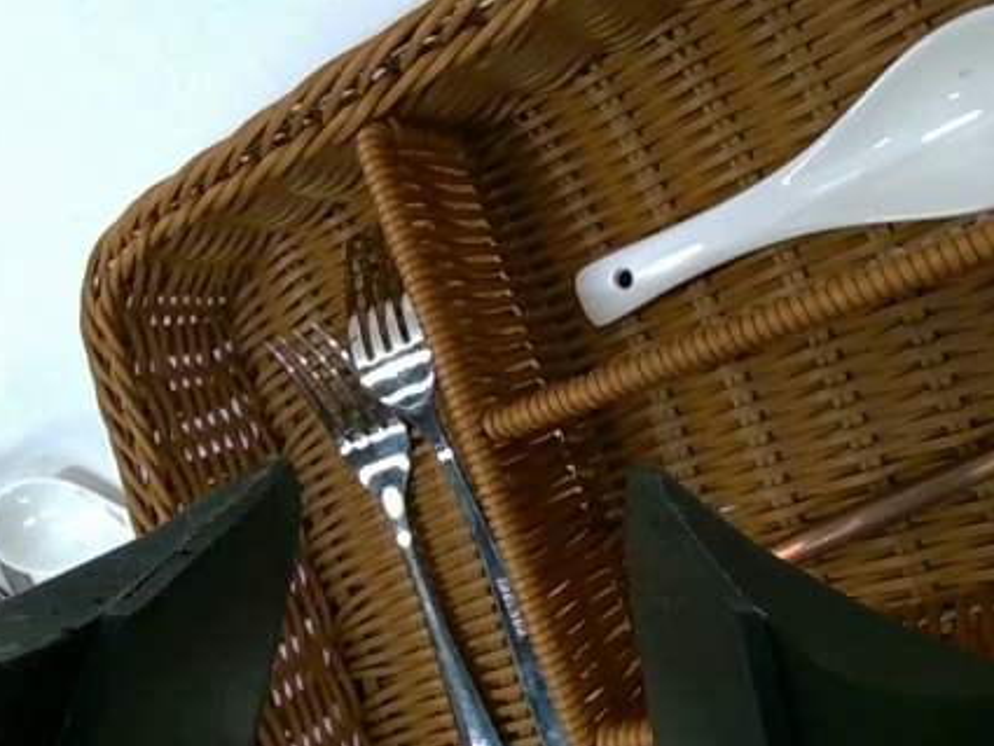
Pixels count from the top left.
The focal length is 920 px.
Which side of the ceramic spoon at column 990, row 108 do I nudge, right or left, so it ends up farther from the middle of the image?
left
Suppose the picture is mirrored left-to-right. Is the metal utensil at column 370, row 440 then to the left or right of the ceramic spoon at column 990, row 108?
right
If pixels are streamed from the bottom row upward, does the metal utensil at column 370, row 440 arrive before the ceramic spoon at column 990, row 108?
yes
